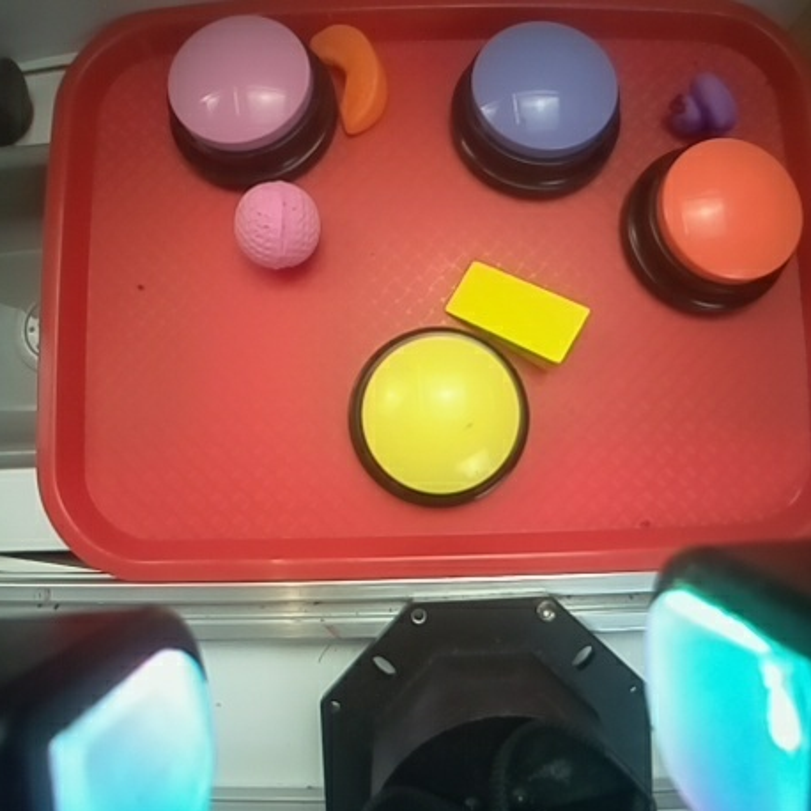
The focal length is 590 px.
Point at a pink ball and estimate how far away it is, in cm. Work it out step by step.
Location: (278, 223)
Edges: (277, 181), (277, 270)
Span in the image = 270 - 181 = 89 px
Physical span ≈ 4.2 cm
Distance = focal length · physical span / span in the image = 590 · 4.2 / 89 = 27.8 cm
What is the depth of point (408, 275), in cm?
30.0
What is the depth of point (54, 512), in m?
0.277
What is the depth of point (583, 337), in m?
0.301
